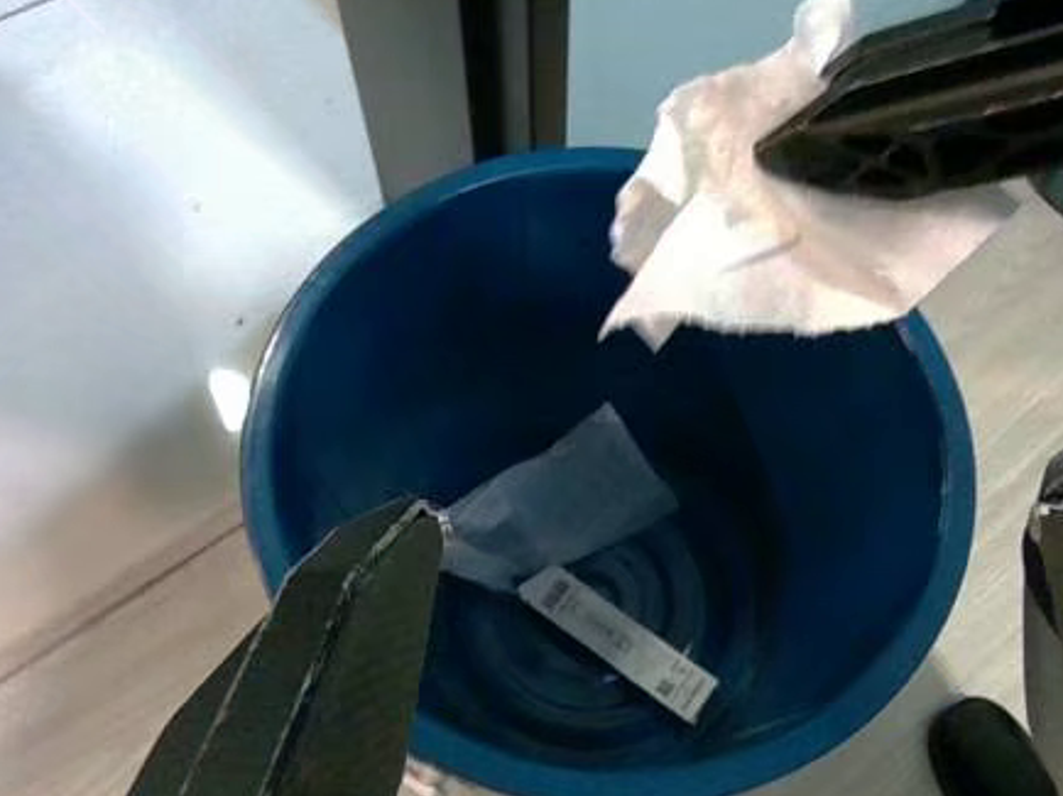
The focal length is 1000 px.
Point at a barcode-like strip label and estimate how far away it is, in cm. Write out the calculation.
Location: (618, 645)
Edge pixels: (533, 576), (704, 704)
Size in pixels = sqrt((704 - 533)**2 + (704 - 576)**2) = 214 px
Actual size ~ 12.9 cm
Distance = focal length * actual size / size in pixels = 1000 * 12.9 / 214 = 60.3 cm
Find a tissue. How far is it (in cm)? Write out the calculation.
Location: (743, 248)
Edge pixels: (671, 91), (853, 328)
Size in pixels = sqrt((853 - 671)**2 + (328 - 91)**2) = 299 px
Actual size ~ 6.0 cm
Distance = focal length * actual size / size in pixels = 1000 * 6.0 / 299 = 20.1 cm
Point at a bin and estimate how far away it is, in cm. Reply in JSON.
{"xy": [334, 415], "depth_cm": 43.5}
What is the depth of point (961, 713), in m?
0.650
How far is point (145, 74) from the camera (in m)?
0.798
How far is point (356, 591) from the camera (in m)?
0.082
